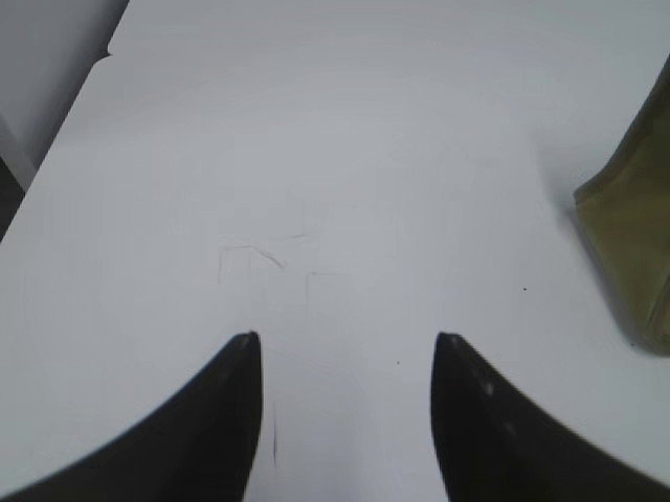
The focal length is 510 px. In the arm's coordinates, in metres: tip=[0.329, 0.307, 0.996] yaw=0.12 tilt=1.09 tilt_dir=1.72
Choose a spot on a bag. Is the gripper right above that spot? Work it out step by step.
Bag: pixel (633, 224)
Where the gripper would land: below the picture
Error right in the picture ≈ 0.202 m
Error up in the picture ≈ 0.201 m
Picture right, in the arm's axes = (cos(yaw), sin(yaw)) = (cos(0.12), sin(0.12)) = (0.993, 0.120)
Picture up, in the arm's axes = (-sin(yaw), cos(yaw)) = (-0.120, 0.993)
Move = error right × picture right + error up × picture up = 0.202 × (0.993, 0.120) + 0.201 × (-0.120, 0.993) = (0.176, 0.224) m
New position = tip + move = (0.329, 0.307) + (0.176, 0.224) = (0.505, 0.531) m
Distance to move = √(0.176² + 0.224²) = 0.285 m
Lined up (within 0.02 m)? 0.285 ≥ 0.02, so no
